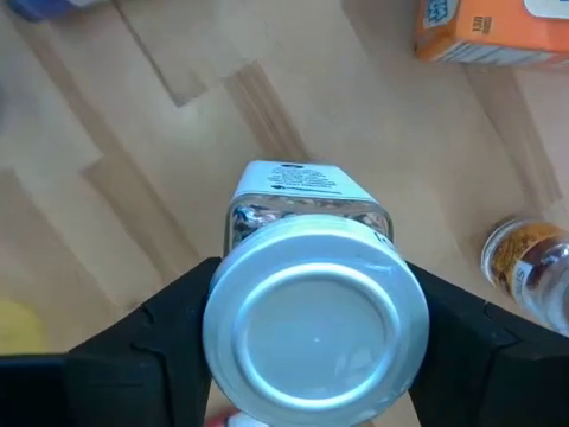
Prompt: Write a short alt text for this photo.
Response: A robot gripper holds a lidded jar above a wooden surface with other items scattered around.

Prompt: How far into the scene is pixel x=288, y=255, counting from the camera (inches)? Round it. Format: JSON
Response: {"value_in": 3}

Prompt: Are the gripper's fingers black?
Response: Yes, the gripper's fingers are black.

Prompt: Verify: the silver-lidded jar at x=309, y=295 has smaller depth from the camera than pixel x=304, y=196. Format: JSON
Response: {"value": true}

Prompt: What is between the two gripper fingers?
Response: A jar with a round lid

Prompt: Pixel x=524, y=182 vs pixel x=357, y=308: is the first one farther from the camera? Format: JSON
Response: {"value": true}

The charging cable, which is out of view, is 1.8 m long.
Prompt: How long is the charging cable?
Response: The charging cable is 1.8 m long.

